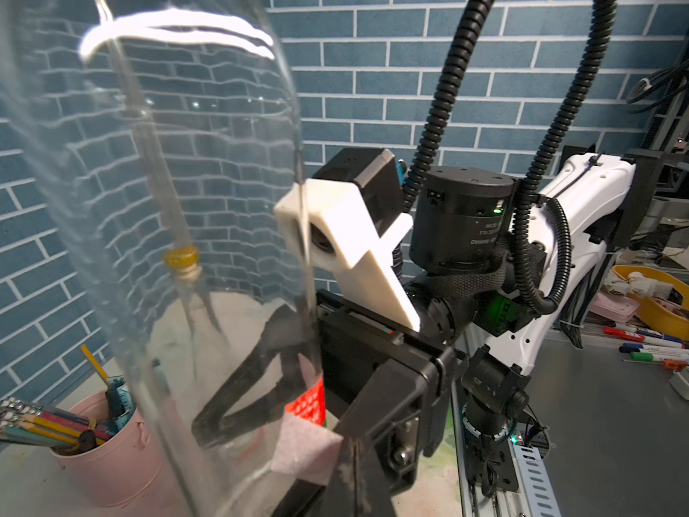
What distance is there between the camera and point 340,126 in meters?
0.618

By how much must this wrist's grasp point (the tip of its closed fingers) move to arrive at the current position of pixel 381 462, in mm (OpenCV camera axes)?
(14, 32, 36)

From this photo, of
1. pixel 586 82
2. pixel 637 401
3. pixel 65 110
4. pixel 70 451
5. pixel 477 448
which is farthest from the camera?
pixel 637 401

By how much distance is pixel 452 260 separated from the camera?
18.7 cm

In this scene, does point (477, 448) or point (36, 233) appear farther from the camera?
point (36, 233)

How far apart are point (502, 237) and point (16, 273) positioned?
0.718 m

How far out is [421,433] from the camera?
0.419 feet

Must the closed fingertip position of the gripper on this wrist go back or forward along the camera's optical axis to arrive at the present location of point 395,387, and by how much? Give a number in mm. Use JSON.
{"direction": "forward", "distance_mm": 27}

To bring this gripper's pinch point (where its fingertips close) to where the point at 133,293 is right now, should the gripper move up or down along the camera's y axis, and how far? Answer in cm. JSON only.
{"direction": "up", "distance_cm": 4.9}

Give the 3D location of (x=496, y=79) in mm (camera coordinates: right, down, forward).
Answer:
(275, -298, 528)

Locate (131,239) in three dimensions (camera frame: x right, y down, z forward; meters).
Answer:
(-0.044, -0.003, 0.062)

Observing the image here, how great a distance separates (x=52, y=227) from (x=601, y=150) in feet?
3.352

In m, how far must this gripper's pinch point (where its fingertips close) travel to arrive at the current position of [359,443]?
0.008

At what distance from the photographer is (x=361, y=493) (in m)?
0.065

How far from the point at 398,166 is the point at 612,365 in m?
0.769

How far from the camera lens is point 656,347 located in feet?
1.996

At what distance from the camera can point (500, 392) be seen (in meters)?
0.380

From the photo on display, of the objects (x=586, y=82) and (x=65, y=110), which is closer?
(x=65, y=110)

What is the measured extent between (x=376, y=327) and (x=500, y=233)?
0.338 feet

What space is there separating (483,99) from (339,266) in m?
0.573

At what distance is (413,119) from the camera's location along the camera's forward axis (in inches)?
22.92

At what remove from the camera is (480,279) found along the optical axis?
0.612 ft

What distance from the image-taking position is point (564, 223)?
0.828 ft

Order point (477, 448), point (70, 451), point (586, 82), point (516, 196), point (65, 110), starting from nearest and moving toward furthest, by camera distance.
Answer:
point (65, 110), point (586, 82), point (516, 196), point (70, 451), point (477, 448)

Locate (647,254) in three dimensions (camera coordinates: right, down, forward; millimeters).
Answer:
(1063, -13, 970)

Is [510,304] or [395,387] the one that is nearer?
[395,387]

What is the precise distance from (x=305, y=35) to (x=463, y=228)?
552mm
